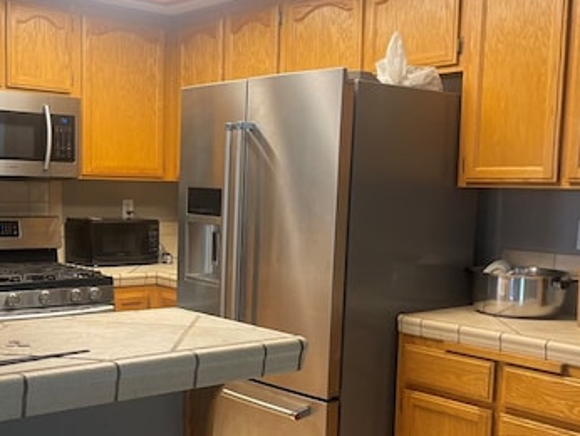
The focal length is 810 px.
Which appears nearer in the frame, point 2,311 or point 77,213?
point 2,311

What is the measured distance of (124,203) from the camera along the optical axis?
14.9 feet

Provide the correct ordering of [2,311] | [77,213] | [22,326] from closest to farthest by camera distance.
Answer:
[22,326] → [2,311] → [77,213]

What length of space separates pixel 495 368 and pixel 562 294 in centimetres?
46

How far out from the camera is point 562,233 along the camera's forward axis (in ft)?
10.5

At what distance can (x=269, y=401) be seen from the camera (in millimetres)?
3023

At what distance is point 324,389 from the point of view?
2.83 metres

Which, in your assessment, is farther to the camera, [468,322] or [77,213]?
[77,213]

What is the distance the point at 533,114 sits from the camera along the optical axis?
2.92 m

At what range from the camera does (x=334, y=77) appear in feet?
9.20

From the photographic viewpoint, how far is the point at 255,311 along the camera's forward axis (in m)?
3.06

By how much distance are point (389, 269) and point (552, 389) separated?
2.30 ft

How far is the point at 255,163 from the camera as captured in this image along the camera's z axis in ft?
10.0

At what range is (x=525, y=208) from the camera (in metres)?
3.30

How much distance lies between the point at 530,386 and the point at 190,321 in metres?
1.45

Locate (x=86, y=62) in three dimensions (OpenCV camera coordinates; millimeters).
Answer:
(-1014, -772, 4013)

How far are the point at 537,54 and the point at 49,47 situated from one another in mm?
2220

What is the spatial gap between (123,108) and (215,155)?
113 centimetres

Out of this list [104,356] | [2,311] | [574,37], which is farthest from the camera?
[2,311]

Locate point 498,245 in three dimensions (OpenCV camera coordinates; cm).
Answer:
(83, 12, 337)

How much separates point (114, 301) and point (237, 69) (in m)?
1.26

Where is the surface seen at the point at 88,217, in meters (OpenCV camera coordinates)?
(-1.09, -0.01, 4.32)
